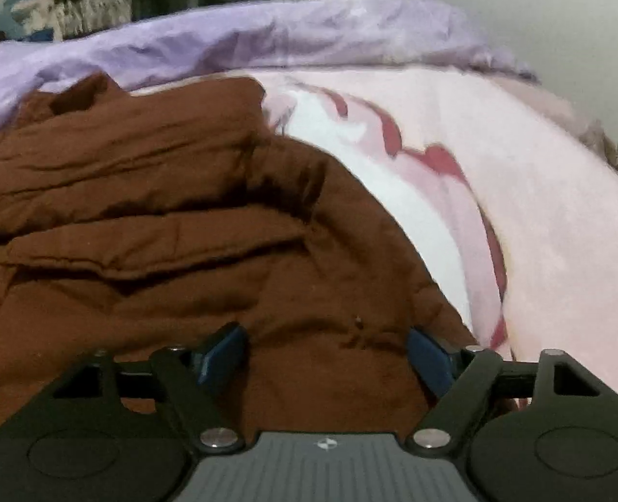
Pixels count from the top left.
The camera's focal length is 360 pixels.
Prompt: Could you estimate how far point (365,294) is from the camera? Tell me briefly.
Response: Estimated at 15.6 cm.

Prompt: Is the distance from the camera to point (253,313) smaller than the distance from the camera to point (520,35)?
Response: Yes.

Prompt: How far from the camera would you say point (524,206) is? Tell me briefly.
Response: Maybe 23.1 cm.

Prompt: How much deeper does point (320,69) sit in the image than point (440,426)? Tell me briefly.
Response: It's 46.1 cm farther away.

